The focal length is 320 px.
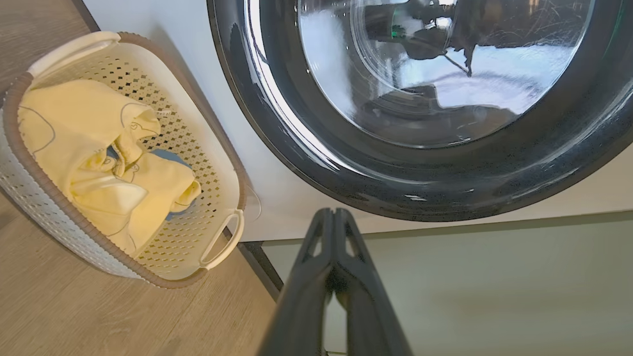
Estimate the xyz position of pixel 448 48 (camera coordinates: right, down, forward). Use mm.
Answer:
(154, -152, 352)

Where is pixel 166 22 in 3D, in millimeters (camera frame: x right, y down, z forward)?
(-204, -211, 426)

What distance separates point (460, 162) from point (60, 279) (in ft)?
1.75

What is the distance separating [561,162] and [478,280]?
0.26 meters

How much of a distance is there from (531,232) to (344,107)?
0.32 m

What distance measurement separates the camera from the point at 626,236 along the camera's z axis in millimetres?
377

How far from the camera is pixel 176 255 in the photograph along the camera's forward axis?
47.1 cm

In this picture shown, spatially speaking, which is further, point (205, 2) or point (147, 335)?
point (147, 335)

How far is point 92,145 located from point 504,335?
0.72 m

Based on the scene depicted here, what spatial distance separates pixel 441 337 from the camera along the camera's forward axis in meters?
0.64

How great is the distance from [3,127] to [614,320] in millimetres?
834

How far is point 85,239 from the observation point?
0.34 m

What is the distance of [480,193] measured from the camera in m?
0.38

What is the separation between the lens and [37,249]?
1.282 ft

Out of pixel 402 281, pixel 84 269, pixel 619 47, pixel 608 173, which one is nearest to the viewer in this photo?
pixel 619 47

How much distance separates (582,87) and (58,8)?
69.0 cm

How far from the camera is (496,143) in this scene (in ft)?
1.23

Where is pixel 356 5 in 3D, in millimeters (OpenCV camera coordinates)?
(47, -206, 364)

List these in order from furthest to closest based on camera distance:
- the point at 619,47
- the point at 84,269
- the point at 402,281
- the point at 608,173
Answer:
the point at 402,281 > the point at 84,269 > the point at 608,173 > the point at 619,47

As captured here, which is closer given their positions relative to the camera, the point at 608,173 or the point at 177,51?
the point at 608,173

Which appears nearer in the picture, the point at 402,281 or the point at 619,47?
the point at 619,47

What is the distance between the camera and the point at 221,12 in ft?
1.16

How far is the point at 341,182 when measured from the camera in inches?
17.12
